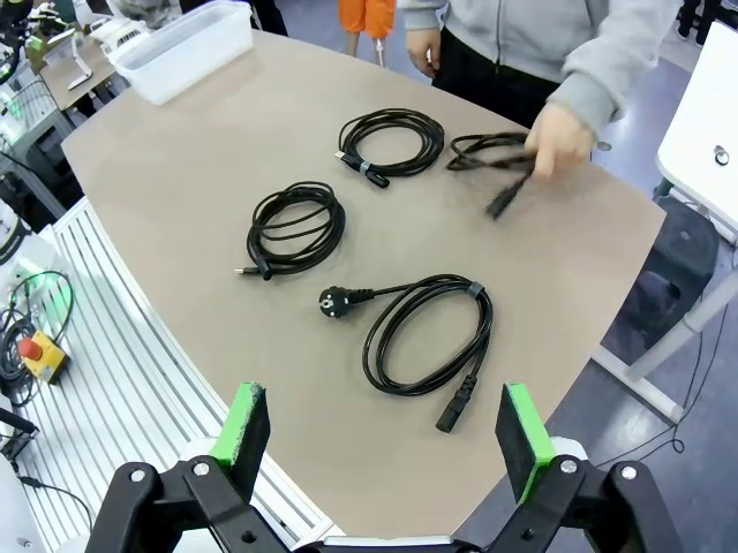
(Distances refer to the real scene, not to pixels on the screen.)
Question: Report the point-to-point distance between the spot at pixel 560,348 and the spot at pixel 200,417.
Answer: Going straight from the spot at pixel 560,348 to the spot at pixel 200,417 covers 52.3 centimetres.

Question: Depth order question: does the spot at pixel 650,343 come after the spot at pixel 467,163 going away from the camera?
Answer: yes

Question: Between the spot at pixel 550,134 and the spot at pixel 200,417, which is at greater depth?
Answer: Comparing how far the spot at pixel 550,134 and the spot at pixel 200,417 are from the camera, the farther is the spot at pixel 200,417.

